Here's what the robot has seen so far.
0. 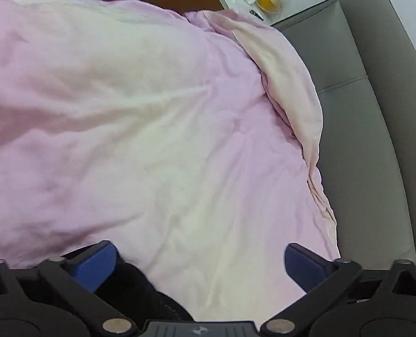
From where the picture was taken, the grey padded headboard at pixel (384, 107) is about 0.899 m away.
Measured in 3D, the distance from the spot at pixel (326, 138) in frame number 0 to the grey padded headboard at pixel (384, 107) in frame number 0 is 0.285 m.
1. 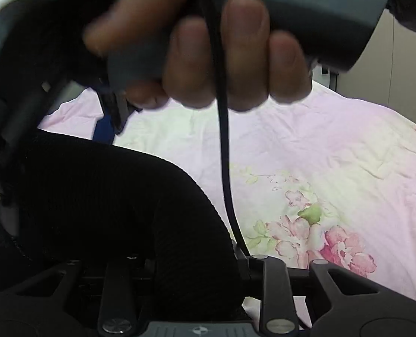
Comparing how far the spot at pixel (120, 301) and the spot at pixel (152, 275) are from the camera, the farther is the spot at pixel (152, 275).
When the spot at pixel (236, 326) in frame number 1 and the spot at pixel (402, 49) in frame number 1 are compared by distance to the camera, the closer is the spot at pixel (236, 326) in frame number 1.
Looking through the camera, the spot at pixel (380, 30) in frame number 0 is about 0.860 m away.
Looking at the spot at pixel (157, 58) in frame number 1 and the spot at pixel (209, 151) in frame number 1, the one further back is the spot at pixel (209, 151) in frame number 1.
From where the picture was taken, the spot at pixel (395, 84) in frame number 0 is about 0.865 m away.
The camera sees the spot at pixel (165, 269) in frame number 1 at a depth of 0.096 m.
